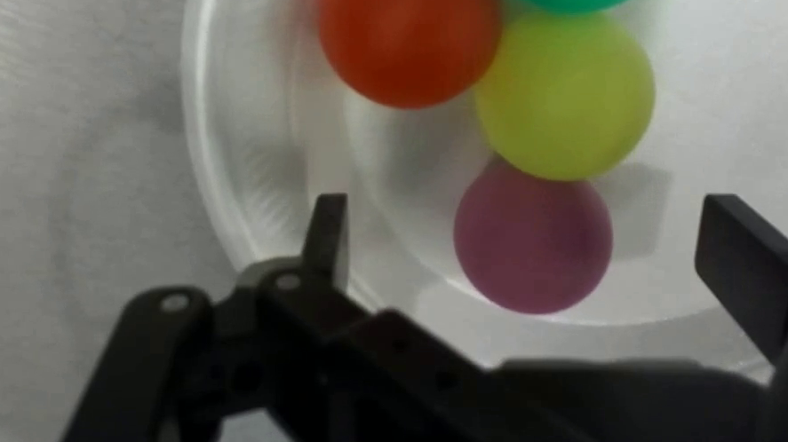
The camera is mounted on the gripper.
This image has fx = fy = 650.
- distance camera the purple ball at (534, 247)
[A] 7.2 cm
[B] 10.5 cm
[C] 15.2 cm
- [C]
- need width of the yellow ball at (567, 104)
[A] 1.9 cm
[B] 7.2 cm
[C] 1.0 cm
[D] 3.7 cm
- [D]
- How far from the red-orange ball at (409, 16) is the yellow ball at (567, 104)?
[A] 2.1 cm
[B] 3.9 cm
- [B]
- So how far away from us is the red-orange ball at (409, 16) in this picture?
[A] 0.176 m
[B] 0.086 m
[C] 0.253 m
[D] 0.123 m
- [D]
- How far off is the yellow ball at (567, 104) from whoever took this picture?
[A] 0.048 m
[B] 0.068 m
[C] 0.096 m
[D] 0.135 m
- [D]
